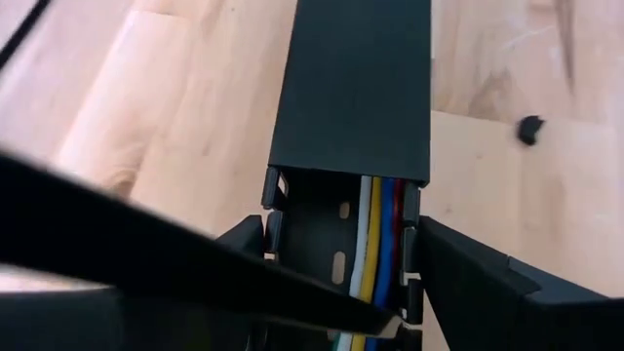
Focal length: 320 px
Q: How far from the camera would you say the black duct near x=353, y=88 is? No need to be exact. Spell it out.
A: Ten centimetres
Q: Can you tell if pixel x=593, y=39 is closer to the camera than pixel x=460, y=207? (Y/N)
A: N
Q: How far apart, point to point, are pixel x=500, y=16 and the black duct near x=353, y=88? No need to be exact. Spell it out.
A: Thirteen centimetres
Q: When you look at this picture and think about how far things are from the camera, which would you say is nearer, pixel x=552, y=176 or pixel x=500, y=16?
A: Pixel x=552, y=176
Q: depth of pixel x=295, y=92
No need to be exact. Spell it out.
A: Ten centimetres
